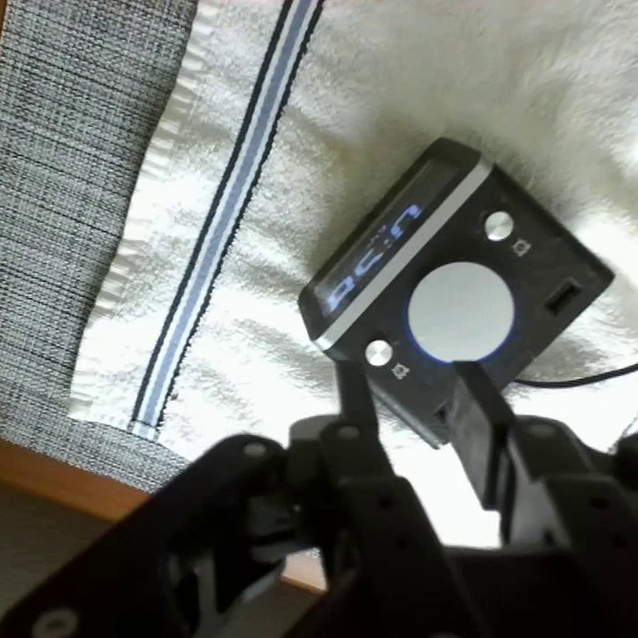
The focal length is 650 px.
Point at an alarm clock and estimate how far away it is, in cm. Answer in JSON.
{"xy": [459, 280], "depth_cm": 24.1}
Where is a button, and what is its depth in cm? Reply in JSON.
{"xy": [498, 222], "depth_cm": 23.9}
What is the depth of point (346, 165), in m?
0.30
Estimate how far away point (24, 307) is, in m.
0.33
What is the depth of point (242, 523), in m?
0.12
